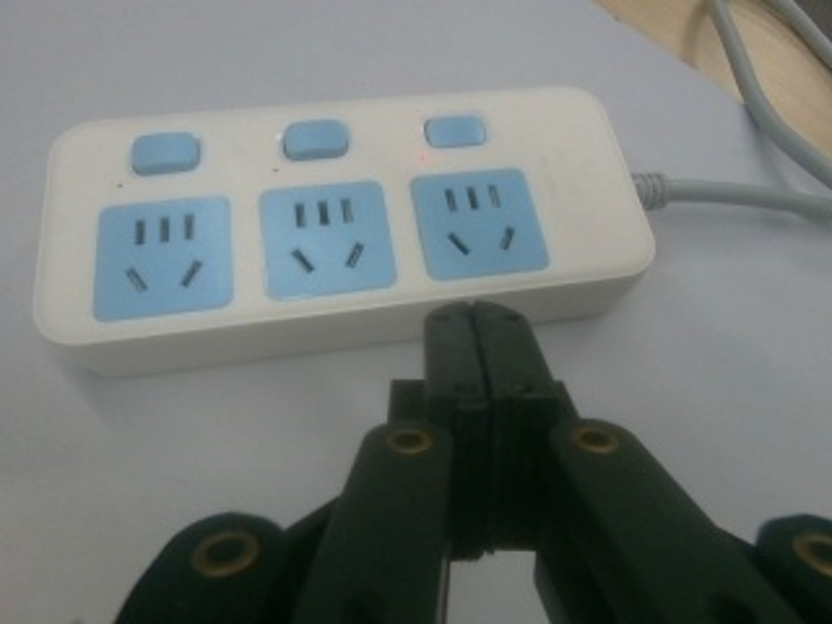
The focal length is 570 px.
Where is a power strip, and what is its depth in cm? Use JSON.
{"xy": [261, 232], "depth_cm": 15.2}
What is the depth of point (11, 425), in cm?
15.5
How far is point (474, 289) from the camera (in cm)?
15.1
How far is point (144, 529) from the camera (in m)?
0.15
